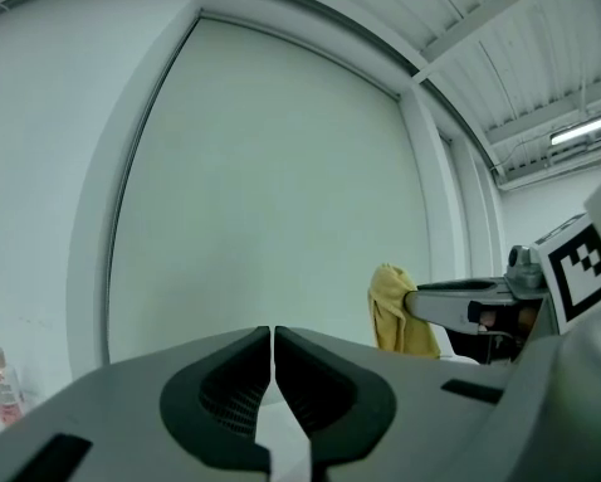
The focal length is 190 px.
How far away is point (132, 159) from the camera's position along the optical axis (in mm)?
424

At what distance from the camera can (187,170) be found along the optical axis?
512 millimetres

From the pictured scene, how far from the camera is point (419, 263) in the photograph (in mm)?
1055

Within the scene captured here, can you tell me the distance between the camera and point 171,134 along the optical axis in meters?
0.492

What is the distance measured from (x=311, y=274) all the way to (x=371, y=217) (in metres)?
0.427

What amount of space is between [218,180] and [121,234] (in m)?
0.342

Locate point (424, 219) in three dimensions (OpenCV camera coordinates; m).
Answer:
(0.806, -0.130, 1.155)

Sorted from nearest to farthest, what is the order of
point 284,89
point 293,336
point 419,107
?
point 293,336 < point 284,89 < point 419,107

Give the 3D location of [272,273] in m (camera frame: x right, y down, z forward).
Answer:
(-0.090, 0.107, 0.610)

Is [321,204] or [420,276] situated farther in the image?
[420,276]

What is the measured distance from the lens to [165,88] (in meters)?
0.486

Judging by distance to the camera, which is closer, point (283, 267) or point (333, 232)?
point (283, 267)

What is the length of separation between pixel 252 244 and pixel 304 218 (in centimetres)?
22.4

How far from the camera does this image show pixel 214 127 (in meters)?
0.569

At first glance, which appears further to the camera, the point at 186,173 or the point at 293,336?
the point at 186,173

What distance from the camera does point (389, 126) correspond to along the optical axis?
1149mm

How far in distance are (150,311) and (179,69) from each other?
0.933m

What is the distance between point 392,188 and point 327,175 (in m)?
0.467

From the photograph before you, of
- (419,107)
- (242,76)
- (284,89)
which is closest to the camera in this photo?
(242,76)

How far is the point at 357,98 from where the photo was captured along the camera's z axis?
1.033m

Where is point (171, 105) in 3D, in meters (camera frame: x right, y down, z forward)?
(-0.452, -0.501, 0.497)

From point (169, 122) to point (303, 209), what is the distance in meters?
0.583

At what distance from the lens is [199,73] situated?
55.9 centimetres
